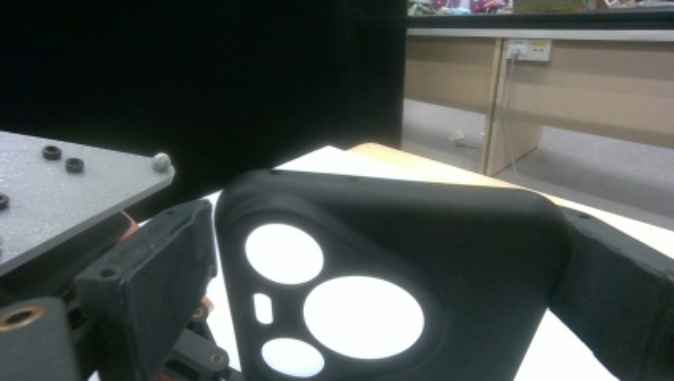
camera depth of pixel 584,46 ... 1.3 meters.
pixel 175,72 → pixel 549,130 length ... 2.1 meters.
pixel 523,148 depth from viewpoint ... 1.9 meters.
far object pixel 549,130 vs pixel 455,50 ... Pixel 549,130.
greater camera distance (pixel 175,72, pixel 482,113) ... Pixel 482,113.
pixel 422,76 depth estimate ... 1.8 meters.
